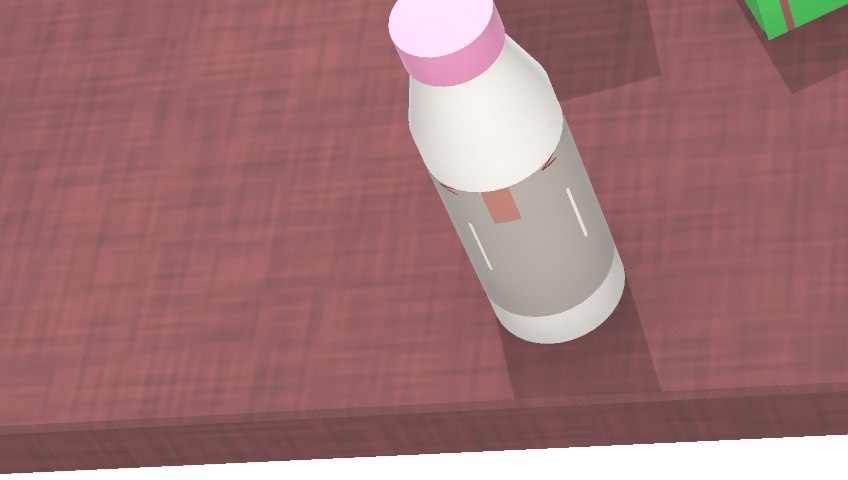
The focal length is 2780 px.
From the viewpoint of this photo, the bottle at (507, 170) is 789 millimeters away.
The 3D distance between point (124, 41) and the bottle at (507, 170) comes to 242 millimeters.
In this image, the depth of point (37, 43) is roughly 999 millimeters.
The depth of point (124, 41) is 987 millimeters.
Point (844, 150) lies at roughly 867 millimeters from the camera.
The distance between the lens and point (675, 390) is 833 millimeters.
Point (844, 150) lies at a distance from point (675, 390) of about 98 millimeters.
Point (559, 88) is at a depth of 916 millimeters.
